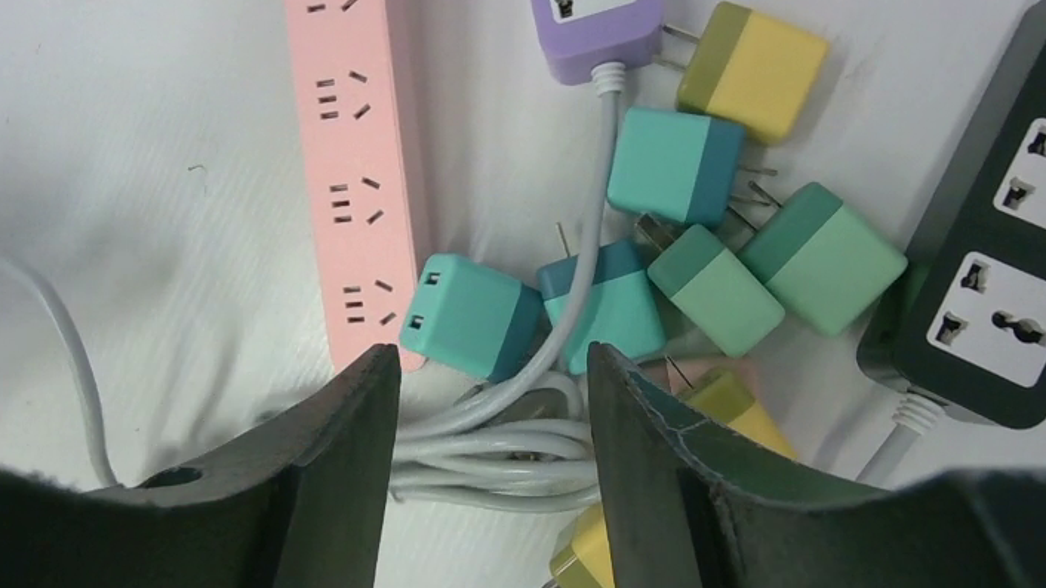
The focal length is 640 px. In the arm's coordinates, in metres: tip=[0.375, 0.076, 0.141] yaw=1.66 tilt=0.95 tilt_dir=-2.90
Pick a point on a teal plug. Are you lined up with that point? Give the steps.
Teal plug: pixel (471, 320)
Spot straight below the gripper: (545, 339)
Error right in the image ≈ -0.028 m
Error up in the image ≈ 0.006 m
Image right, in the arm's axes = (cos(yaw), sin(yaw)) = (cos(1.66), sin(1.66)) = (-0.089, 0.996)
Image up, in the arm's axes = (-sin(yaw), cos(yaw)) = (-0.996, -0.089)
Move = error right * image right + error up * image up = -0.028 * (-0.089, 0.996) + 0.006 * (-0.996, -0.089) = (-0.003, -0.028) m
Target = tip + move = (0.375, 0.076) + (-0.003, -0.028) = (0.372, 0.048) m
Length of the move = sqrt((-0.003)^2 + (-0.028)^2) = 0.028 m
Lined up (within 0.02 m)? 0.028 >= 0.02, so no
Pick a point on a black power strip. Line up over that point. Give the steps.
Black power strip: pixel (978, 331)
Spot straight below the gripper: (545, 339)
Error right in the image ≈ 0.142 m
Error up in the image ≈ 0.003 m
Image right, in the arm's axes = (cos(yaw), sin(yaw)) = (cos(1.66), sin(1.66)) = (-0.089, 0.996)
Image up, in the arm's axes = (-sin(yaw), cos(yaw)) = (-0.996, -0.089)
Move = error right * image right + error up * image up = 0.142 * (-0.089, 0.996) + 0.003 * (-0.996, -0.089) = (-0.016, 0.141) m
Target = tip + move = (0.375, 0.076) + (-0.016, 0.141) = (0.359, 0.217) m
Length of the move = sqrt((-0.016)^2 + 0.141^2) = 0.142 m
Lined up before moving (within 0.02 m)? 0.142 >= 0.02, so no
